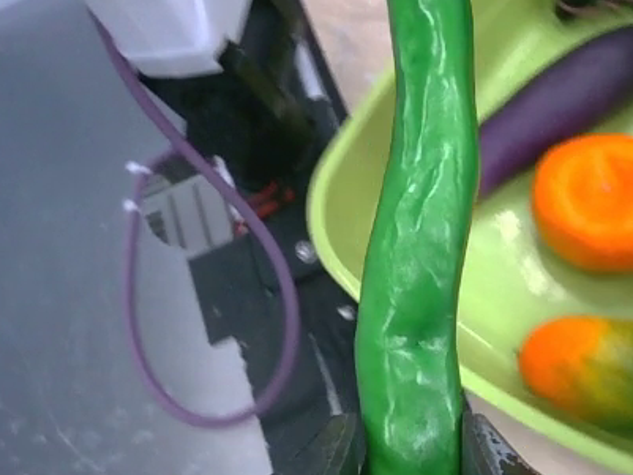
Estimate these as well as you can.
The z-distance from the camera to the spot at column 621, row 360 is 32 cm.
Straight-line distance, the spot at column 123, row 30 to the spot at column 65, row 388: 26 cm.
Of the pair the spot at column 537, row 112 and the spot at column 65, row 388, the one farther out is the spot at column 65, row 388.
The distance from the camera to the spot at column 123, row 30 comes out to 34 cm.
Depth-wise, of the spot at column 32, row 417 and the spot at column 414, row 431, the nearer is the spot at column 414, row 431.
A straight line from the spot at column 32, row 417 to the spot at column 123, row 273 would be 11 cm long.
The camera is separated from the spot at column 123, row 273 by 50 cm.
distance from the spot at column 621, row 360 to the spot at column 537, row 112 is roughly 17 cm
